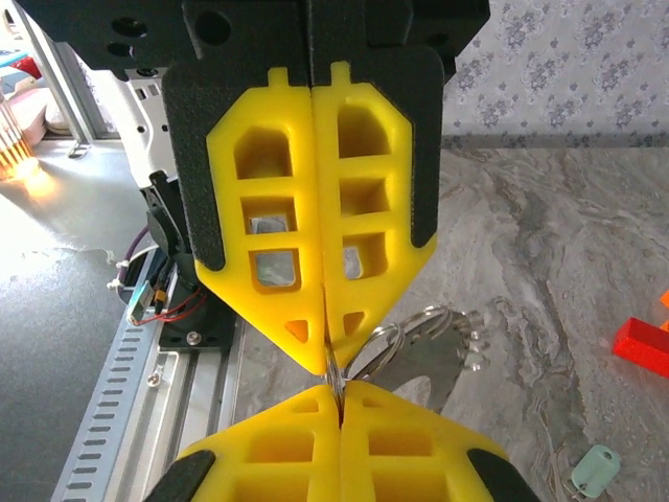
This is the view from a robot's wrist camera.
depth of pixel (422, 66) 7.7 cm
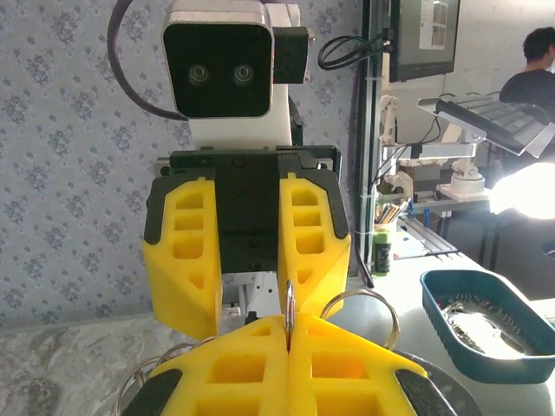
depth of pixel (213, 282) 11.3 cm
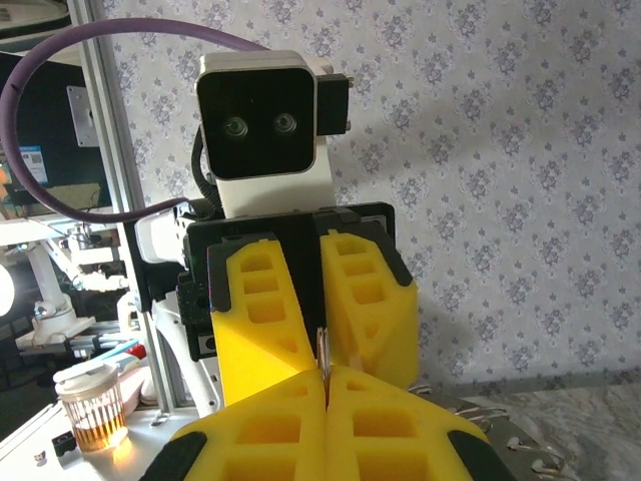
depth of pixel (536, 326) 69.4 cm
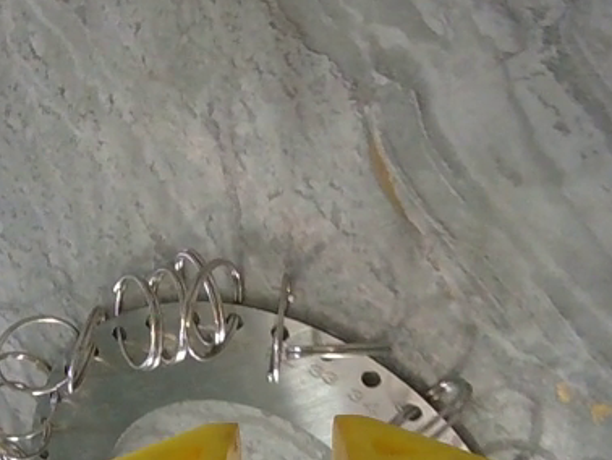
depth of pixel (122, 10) 13.6 cm
